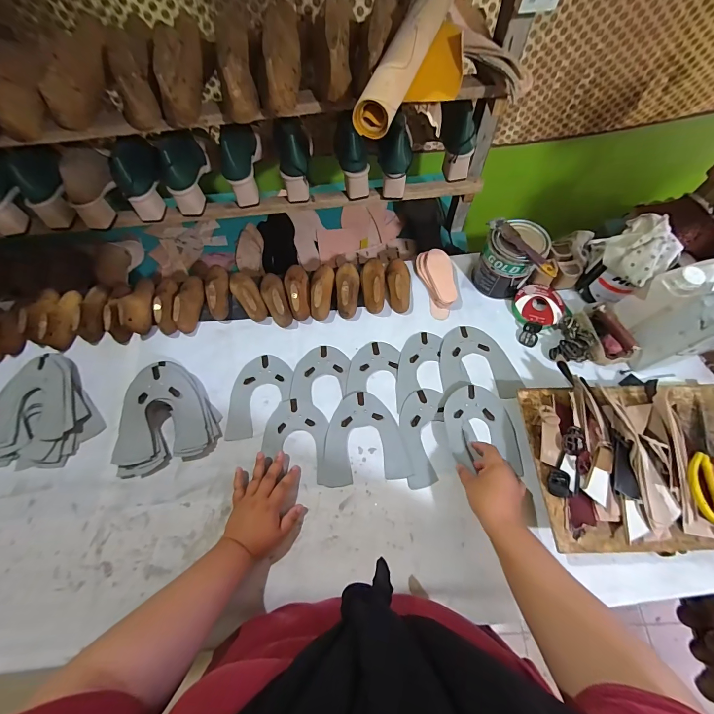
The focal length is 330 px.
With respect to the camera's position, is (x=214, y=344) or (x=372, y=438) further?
(x=214, y=344)

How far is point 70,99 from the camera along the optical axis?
1.684 ft

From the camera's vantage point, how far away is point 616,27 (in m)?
0.775

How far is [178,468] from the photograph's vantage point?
2.028 ft

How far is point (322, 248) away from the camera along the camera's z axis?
97.4cm

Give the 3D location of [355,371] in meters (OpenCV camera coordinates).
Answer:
(-0.002, 0.028, 0.676)

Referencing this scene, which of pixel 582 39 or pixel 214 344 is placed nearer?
pixel 214 344

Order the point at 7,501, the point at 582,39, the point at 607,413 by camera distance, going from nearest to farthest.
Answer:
the point at 607,413, the point at 7,501, the point at 582,39

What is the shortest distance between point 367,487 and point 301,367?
0.265m

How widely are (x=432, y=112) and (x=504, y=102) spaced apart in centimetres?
16.8

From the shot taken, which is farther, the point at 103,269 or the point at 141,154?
the point at 103,269

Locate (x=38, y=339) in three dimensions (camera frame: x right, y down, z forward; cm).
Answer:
(-65.8, -3.7, 69.2)

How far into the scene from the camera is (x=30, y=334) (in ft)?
2.252

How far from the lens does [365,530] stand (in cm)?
57.2

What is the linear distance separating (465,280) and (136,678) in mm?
797

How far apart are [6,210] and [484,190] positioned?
1.336 meters

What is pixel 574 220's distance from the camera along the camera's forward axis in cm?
123.7

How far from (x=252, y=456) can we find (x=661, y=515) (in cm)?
66.6

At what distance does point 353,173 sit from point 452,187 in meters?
0.232

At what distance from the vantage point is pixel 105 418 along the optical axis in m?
0.659

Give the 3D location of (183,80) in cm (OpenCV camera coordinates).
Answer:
(-26.1, -41.6, 50.3)

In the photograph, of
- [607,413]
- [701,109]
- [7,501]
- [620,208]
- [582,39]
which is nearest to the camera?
[607,413]

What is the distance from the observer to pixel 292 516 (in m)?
0.564
